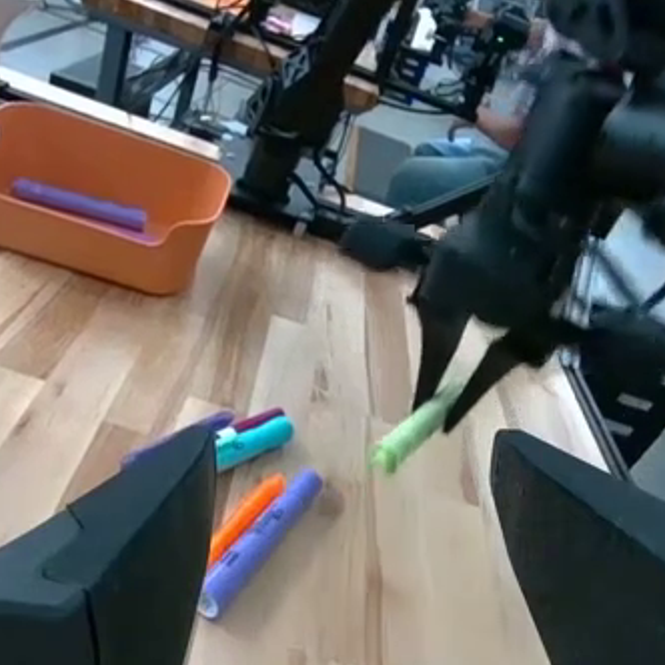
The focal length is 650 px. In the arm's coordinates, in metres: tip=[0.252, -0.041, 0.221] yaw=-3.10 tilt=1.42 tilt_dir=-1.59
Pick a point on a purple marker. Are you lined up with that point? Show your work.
Purple marker: pixel (243, 561)
Where the gripper would land if it went straight down: below the picture
Offset right in the picture: about 0.029 m
Offset up in the picture: about 0.161 m
Picture right, in the arm's axes = (cos(yaw), sin(yaw)) = (cos(-3.10), sin(-3.10)) = (-0.999, -0.042)
Picture up, in the arm's axes = (-sin(yaw), cos(yaw)) = (0.042, -0.999)
Move = offset right * picture right + offset up * picture up = 0.029 * (-0.999, -0.042) + 0.161 * (0.042, -0.999) = (-0.022, -0.162) m
Goal = tip + move = (0.252, -0.041) + (-0.022, -0.162) = (0.230, -0.203) m
Length of the move = sqrt((-0.022)^2 + (-0.162)^2) = 0.163 m
Lined up (within 0.02 m)? 0.163 >= 0.02, so no
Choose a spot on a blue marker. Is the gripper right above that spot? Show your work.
Blue marker: pixel (243, 445)
Where the gripper would land if it went straight down: below the picture
Offset right in the picture: about 0.018 m
Offset up in the picture: about 0.245 m
Picture right, in the arm's axes = (cos(yaw), sin(yaw)) = (cos(-3.10), sin(-3.10)) = (-0.999, -0.042)
Picture up, in the arm's axes = (-sin(yaw), cos(yaw)) = (0.042, -0.999)
Move = offset right * picture right + offset up * picture up = 0.018 * (-0.999, -0.042) + 0.245 * (0.042, -0.999) = (-0.008, -0.246) m
Goal = tip + move = (0.252, -0.041) + (-0.008, -0.246) = (0.244, -0.287) m
Length of the move = sqrt((-0.008)^2 + (-0.246)^2) = 0.246 m
Lined up (within 0.02 m)? 0.246 >= 0.02, so no
